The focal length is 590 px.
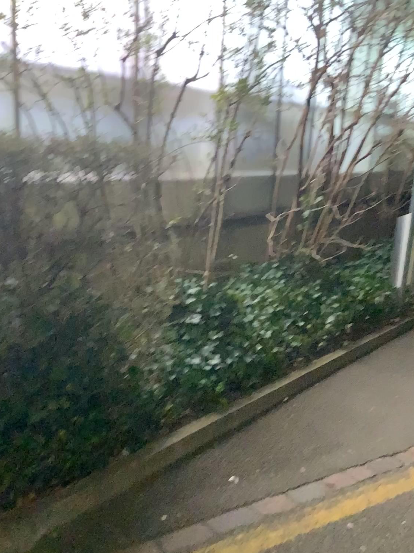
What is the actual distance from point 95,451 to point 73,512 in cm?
30

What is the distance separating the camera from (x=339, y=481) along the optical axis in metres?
2.77

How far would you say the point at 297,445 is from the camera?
307 centimetres

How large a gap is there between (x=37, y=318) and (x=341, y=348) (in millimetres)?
2731

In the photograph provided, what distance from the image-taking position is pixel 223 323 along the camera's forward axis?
372 centimetres

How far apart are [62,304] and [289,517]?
1309 mm

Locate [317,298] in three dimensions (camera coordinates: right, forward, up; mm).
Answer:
(877, 4660, -176)

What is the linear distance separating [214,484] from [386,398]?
1543mm

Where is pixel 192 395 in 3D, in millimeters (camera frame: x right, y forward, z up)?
(-79, 3220, -655)

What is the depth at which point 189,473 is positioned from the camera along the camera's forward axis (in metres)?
2.74

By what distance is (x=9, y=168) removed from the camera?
2052 millimetres

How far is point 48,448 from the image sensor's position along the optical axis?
2467 millimetres

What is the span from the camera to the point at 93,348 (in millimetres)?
2482

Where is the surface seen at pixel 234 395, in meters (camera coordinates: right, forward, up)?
(0.16, 3.44, -0.70)

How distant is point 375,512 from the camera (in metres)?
2.55

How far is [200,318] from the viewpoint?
363 cm
